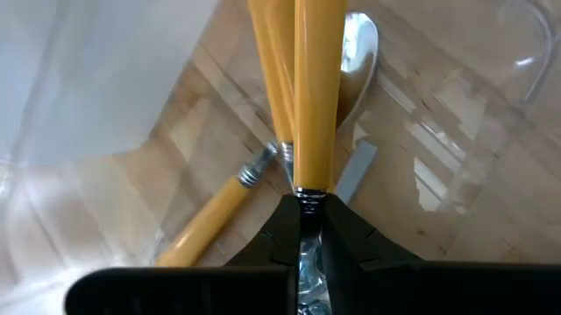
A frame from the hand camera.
Which has the larger depth value, the orange-handled utensil at (x=317, y=97) or the spot at (x=81, y=154)?
The spot at (x=81, y=154).

depth of the spot at (x=131, y=52)
194 mm.

Quick one: the spot at (x=233, y=58) nearer the lens than the spot at (x=446, y=229)? Return a boolean.
False

Which object lies further away from the lens, the spot at (x=150, y=241) or the spot at (x=20, y=144)?
The spot at (x=20, y=144).

